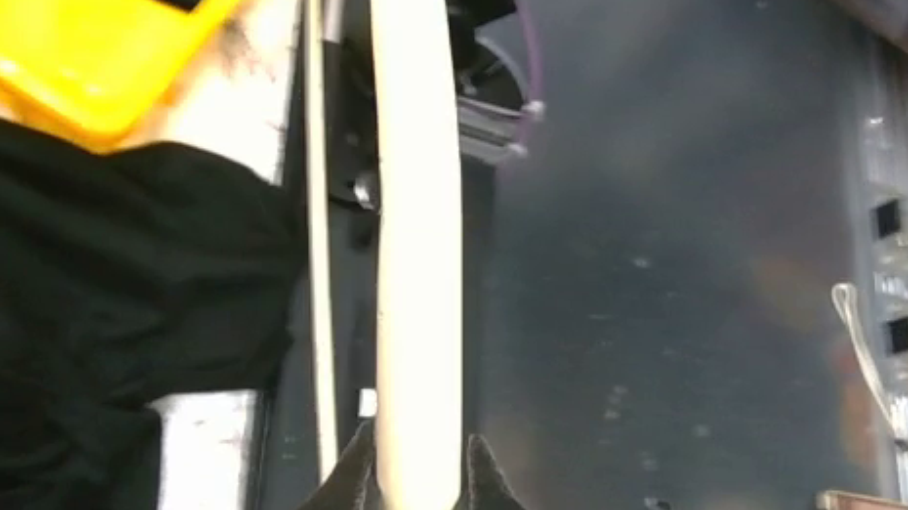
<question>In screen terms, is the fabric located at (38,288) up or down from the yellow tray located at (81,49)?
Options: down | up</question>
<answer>down</answer>
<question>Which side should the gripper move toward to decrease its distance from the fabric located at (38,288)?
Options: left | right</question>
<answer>left</answer>
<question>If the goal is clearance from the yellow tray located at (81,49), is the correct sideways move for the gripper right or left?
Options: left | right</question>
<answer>right</answer>
